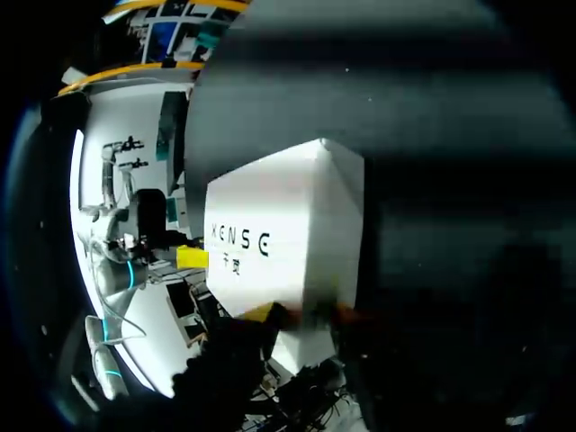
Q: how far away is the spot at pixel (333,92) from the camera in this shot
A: 0.118 meters
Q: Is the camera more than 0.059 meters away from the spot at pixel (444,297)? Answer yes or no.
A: yes
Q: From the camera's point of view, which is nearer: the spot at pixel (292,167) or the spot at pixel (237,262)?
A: the spot at pixel (292,167)
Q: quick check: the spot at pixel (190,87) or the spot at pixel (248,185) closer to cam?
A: the spot at pixel (248,185)
